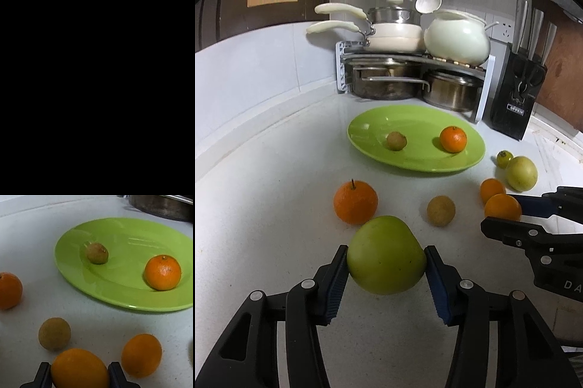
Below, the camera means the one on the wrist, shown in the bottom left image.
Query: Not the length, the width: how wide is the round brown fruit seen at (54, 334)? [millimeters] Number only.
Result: 27
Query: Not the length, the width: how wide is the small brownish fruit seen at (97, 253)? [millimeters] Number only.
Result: 28
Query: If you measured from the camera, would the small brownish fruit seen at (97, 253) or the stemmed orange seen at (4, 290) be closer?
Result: stemmed orange
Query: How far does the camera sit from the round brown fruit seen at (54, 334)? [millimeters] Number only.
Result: 151
